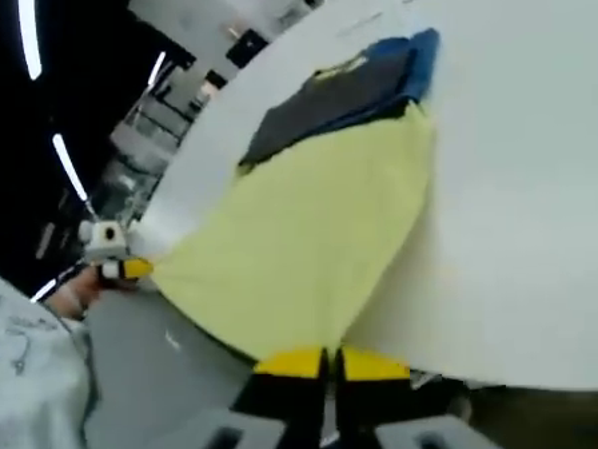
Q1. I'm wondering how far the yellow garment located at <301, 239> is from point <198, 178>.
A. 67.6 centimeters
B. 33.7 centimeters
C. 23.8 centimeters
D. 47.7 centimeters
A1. A

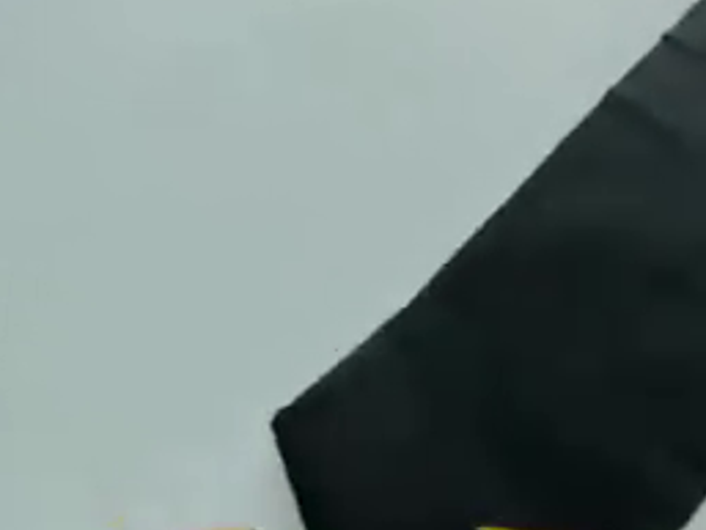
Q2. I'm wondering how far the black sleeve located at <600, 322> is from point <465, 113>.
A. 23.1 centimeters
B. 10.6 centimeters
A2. B

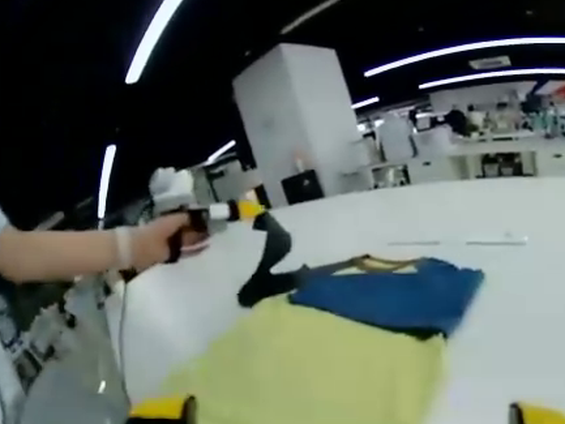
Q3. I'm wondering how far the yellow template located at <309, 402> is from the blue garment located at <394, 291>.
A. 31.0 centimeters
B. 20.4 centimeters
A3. B

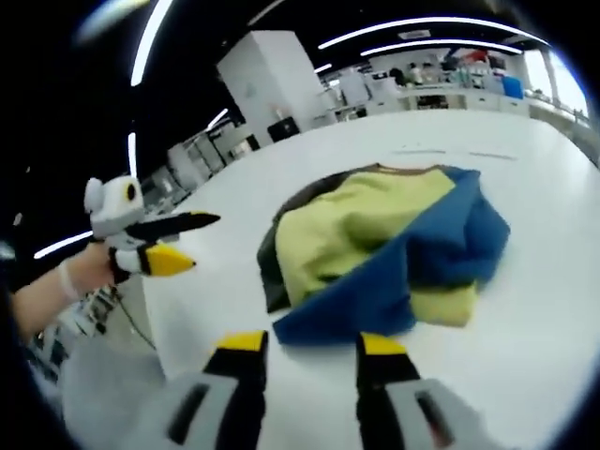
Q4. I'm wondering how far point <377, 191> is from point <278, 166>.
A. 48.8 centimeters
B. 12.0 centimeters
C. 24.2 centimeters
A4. A

